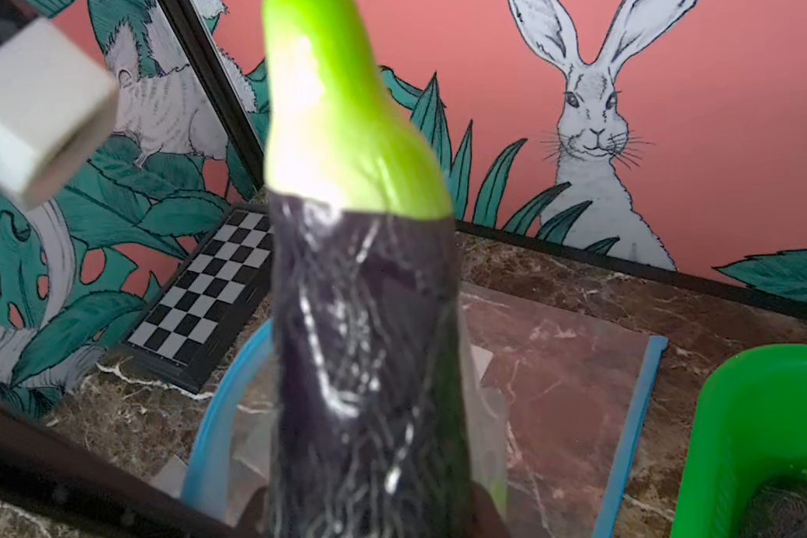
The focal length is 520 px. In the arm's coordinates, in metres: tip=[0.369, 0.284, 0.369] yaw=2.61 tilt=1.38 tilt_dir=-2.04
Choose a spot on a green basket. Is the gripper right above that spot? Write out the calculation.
Green basket: at (704, 456)
Going straight down, the gripper lands: below the image
Gap right in the image ≈ 0.142 m
Gap up in the image ≈ 0.123 m
Image right, in the arm's axes = (cos(yaw), sin(yaw)) = (cos(2.61), sin(2.61)) = (-0.862, 0.507)
Image up, in the arm's axes = (-sin(yaw), cos(yaw)) = (-0.507, -0.862)
Move = gap right × image right + gap up × image up = 0.142 × (-0.862, 0.507) + 0.123 × (-0.507, -0.862) = (-0.185, -0.034) m
Target = tip + move = (0.369, 0.284) + (-0.185, -0.034) = (0.184, 0.250) m
Length of the move = √((-0.185)² + (-0.034)²) = 0.188 m
Lined up (within 0.02 m)? 0.188 ≥ 0.02, so no
